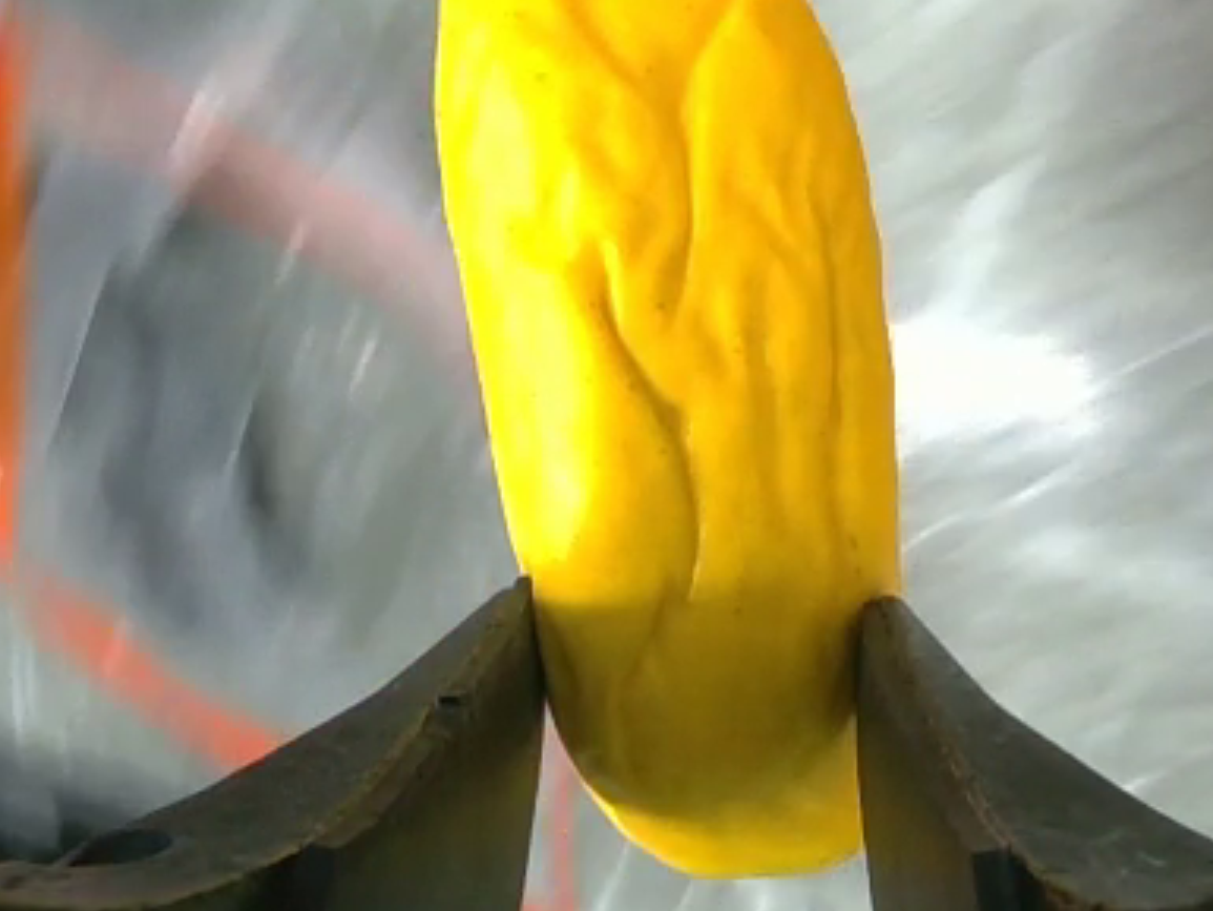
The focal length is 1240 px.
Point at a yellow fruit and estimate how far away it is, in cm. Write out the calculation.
Pixel: (656, 256)
Edges: (484, 398), (886, 321)
Apparent size = √((886 - 484)² + (398 - 321)²) = 409 px
True size ≈ 4.3 cm
Distance from the camera = focal length × true size / apparent size = 1240 × 4.3 / 409 = 13.0 cm
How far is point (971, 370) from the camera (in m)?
0.290
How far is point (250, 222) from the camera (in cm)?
37.5
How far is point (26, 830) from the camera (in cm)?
56.2
